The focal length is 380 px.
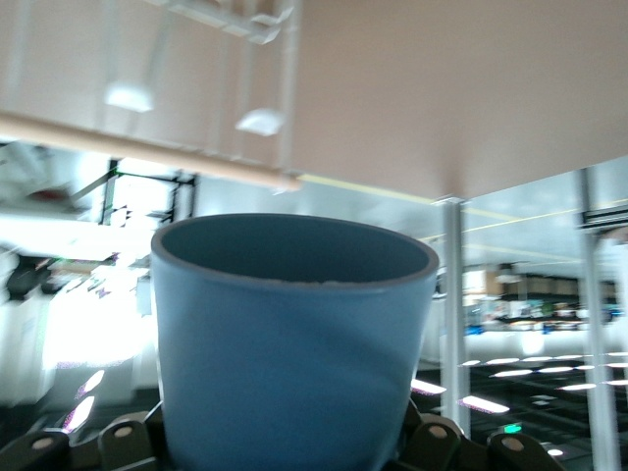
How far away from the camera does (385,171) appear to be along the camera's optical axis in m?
0.734

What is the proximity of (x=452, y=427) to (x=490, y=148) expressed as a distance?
1.952 feet

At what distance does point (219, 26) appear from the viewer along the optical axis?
0.346 metres

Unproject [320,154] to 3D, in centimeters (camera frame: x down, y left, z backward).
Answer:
(-14.8, -0.6, -66.1)

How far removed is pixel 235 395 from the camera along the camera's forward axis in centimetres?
7.8

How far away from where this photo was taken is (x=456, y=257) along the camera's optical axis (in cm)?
96.8

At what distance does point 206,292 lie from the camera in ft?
0.238

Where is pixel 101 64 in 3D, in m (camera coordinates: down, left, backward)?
(-0.193, 0.237, -0.415)

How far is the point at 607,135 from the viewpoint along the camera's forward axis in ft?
1.834

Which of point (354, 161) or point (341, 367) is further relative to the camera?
point (354, 161)

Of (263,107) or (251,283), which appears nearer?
(251,283)

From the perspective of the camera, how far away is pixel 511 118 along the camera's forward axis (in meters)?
0.514

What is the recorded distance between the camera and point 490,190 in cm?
84.0

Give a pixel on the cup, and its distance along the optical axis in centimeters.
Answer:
(294, 344), 7.3 centimeters

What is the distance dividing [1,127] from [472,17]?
1.183 ft

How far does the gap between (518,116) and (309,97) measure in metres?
0.282

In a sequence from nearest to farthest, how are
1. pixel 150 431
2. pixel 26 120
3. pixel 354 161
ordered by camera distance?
pixel 150 431
pixel 26 120
pixel 354 161

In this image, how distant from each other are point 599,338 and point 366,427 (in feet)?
4.382
